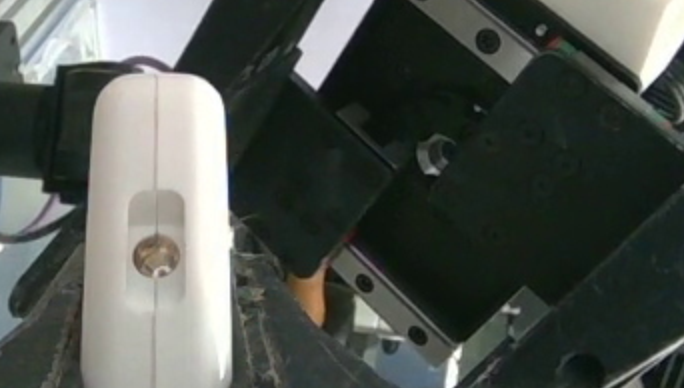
### I'm wondering how far the white remote control near (157, 267) is from the spot at pixel (229, 311). I need it in cm. Round it.
1 centimeter

### Is the spot at pixel (447, 51) in front of the white remote control near (157, 267), as seen from the camera? Answer yes or no.
No

### How far is the spot at pixel (229, 311) from where the picture was taken (cm)? Round it.
10 centimeters

### What's the depth to the spot at pixel (413, 137) (cm)? Round it.
22 centimeters

### the depth at the spot at pixel (11, 77) (cm)? Round it.
60 centimeters

### How far away from the viewer does the spot at pixel (355, 45) sit (cm)? Round it.
22 centimeters

### How far does the spot at pixel (447, 51) sit from the spot at pixel (129, 387) (cm)? Round it.
14 centimeters

